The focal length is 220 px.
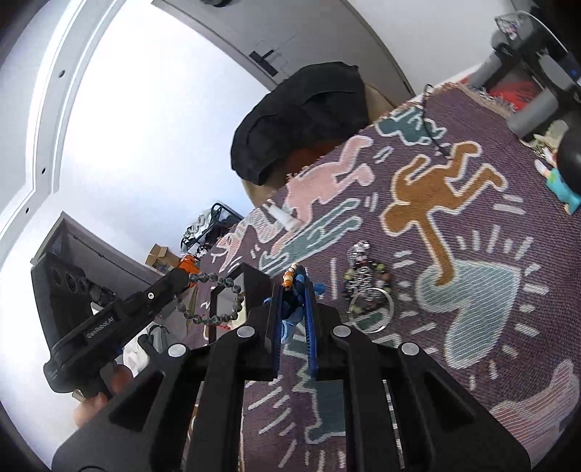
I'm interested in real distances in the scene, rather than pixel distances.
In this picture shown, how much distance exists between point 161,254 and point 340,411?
2705 millimetres

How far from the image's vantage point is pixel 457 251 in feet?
0.61

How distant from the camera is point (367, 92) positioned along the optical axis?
488 millimetres

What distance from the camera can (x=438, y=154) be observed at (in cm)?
25.9

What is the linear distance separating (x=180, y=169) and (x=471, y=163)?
2003mm

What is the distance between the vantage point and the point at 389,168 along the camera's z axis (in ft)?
1.05

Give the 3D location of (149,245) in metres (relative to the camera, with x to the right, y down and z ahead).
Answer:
(-1.747, 0.157, 2.369)

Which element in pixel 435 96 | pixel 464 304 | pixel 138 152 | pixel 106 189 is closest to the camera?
pixel 464 304

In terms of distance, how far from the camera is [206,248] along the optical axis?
211.2 cm

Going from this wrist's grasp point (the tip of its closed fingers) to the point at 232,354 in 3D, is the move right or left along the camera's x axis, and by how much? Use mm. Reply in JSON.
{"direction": "left", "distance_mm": 21}

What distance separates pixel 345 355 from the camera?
0.227ft

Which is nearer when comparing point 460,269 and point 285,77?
point 460,269

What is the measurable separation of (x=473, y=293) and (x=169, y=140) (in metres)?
1.99

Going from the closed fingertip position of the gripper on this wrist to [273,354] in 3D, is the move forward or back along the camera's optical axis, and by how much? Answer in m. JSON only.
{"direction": "back", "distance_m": 0.055}

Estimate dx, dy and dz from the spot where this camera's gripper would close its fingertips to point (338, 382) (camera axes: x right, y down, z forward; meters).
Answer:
(0.052, 0.129, 0.073)

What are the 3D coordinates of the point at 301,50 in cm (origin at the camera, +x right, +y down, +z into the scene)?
(7.2, -123.8, 114.2)

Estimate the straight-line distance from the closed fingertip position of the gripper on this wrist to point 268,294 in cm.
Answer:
23.4

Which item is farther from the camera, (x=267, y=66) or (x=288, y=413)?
(x=267, y=66)

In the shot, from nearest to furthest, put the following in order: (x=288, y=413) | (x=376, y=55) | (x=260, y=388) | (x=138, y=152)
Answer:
1. (x=288, y=413)
2. (x=260, y=388)
3. (x=376, y=55)
4. (x=138, y=152)

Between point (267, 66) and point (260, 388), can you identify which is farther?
point (267, 66)

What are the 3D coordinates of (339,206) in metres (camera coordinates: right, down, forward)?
(0.080, -0.044, 0.364)

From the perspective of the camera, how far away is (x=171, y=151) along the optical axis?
1.61 metres

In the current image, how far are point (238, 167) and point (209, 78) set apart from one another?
1156 mm

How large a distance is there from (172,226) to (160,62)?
165.7 centimetres

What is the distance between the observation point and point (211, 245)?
2.09 meters

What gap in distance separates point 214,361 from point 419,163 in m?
0.34

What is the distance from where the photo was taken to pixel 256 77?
1275 millimetres
